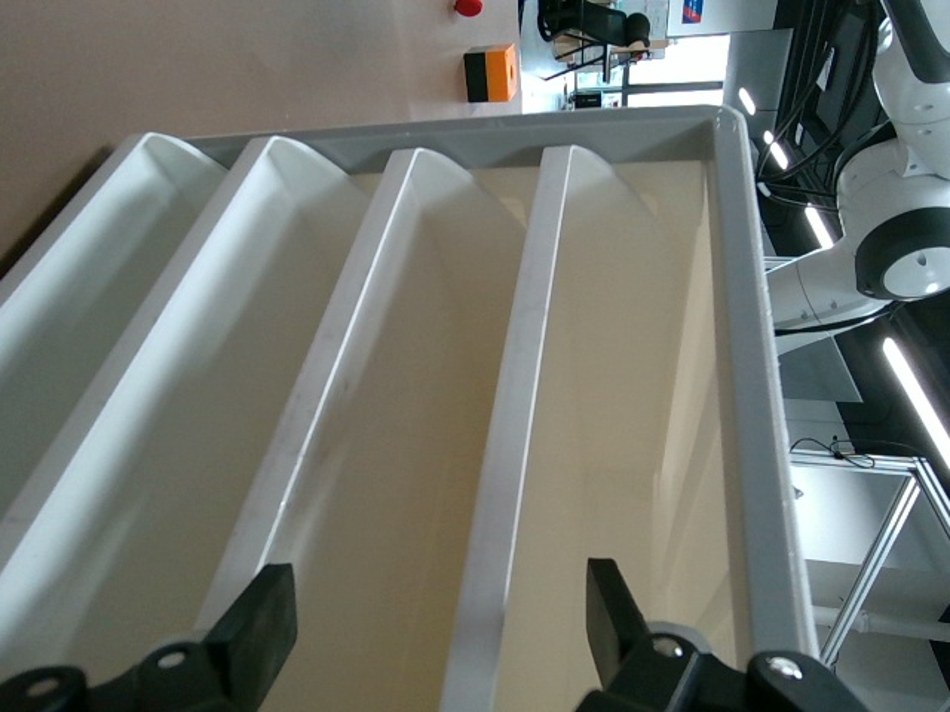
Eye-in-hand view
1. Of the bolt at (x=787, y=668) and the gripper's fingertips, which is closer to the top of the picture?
the gripper's fingertips
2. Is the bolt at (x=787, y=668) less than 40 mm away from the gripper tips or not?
no
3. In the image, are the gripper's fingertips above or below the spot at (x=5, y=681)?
above
